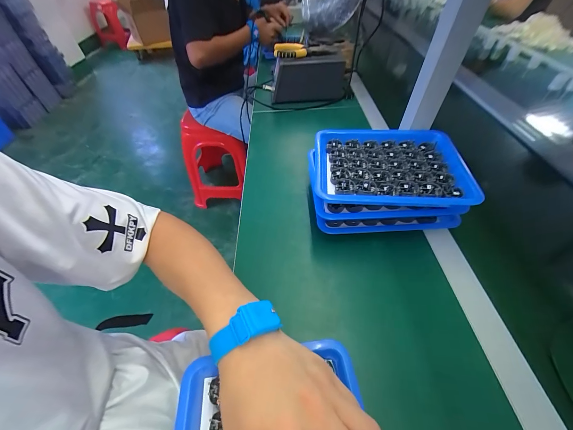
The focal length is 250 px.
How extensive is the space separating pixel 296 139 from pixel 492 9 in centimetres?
159.6

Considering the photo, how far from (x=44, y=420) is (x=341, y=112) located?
2.522 ft

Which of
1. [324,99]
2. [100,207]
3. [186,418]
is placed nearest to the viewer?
[186,418]

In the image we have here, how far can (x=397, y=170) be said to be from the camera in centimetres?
37.1

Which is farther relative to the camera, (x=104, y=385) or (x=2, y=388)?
(x=104, y=385)

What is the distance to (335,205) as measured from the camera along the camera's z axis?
1.200 feet

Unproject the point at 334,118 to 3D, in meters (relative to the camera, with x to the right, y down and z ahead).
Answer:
(0.139, -0.276, 0.706)

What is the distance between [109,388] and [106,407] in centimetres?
2.1

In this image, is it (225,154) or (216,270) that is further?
(225,154)

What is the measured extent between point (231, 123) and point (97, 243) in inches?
35.50

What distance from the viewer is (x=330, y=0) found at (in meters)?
0.802

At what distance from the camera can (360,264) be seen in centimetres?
35.3

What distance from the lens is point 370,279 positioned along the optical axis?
0.342m

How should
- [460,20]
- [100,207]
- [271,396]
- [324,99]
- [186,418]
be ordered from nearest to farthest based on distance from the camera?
[271,396], [186,418], [100,207], [460,20], [324,99]

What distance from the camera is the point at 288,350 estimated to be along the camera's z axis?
0.663 ft

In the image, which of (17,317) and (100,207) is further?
(100,207)

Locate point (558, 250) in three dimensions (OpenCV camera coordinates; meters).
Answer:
(0.957, 0.125, 0.864)

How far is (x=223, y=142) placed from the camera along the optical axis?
47.02 inches

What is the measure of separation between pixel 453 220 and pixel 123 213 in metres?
0.444

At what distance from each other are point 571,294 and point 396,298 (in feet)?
3.260

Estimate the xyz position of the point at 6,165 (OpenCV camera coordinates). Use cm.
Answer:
(-23.8, -4.2, 20.9)

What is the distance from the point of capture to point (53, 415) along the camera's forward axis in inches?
8.08

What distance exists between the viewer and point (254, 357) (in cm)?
19.3
